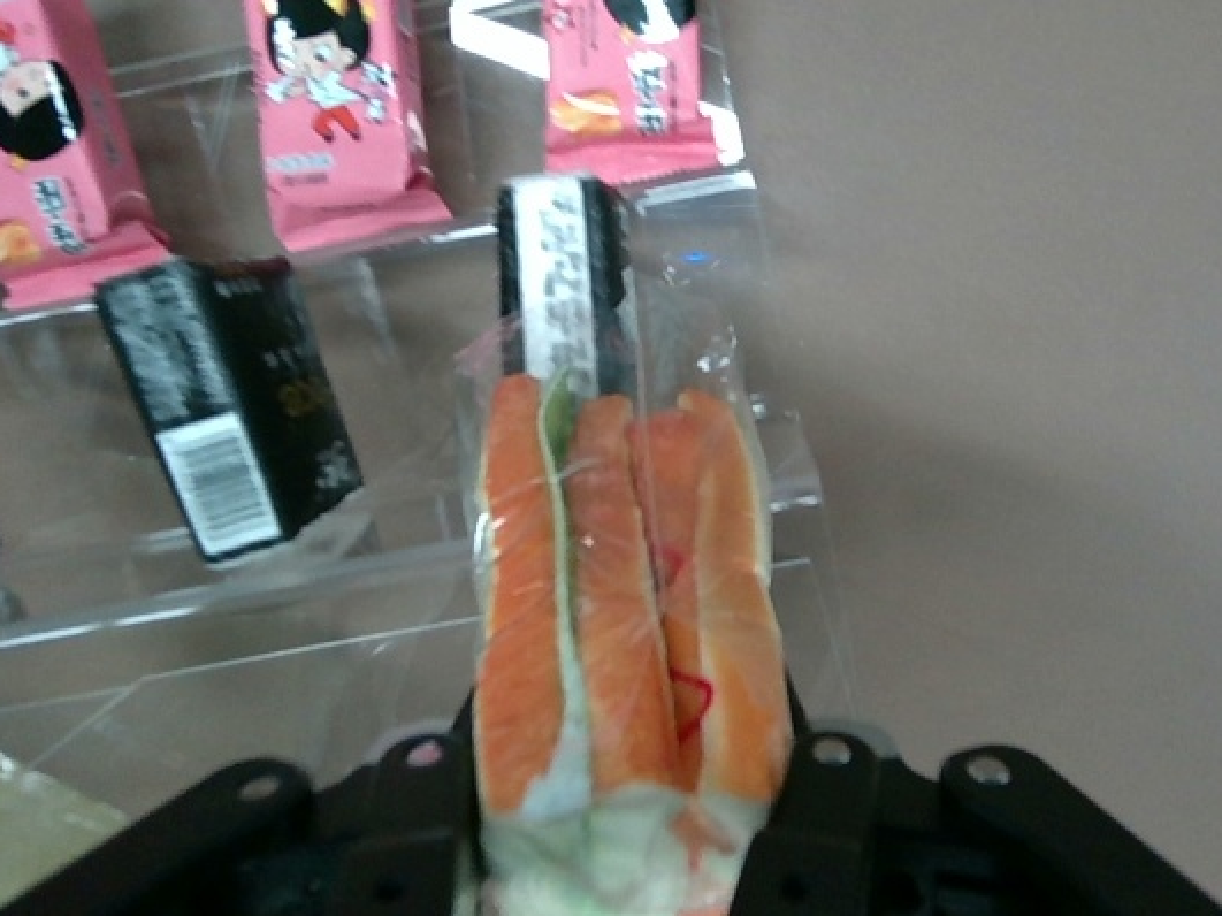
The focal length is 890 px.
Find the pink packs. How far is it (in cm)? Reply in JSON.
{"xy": [327, 44], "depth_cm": 27.7}
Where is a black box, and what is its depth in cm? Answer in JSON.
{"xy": [567, 275], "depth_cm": 20.7}
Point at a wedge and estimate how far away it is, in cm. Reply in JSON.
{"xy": [627, 608], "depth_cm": 12.2}
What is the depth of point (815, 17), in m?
0.336
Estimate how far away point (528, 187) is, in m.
0.205
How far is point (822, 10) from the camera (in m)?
0.336
